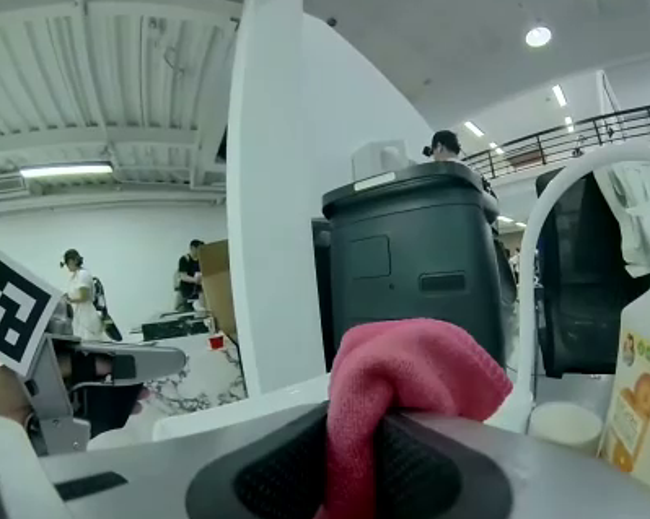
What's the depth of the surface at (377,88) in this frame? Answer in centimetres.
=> 269
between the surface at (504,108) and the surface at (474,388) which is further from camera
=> surface at (504,108)
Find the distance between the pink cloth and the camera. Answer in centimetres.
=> 9
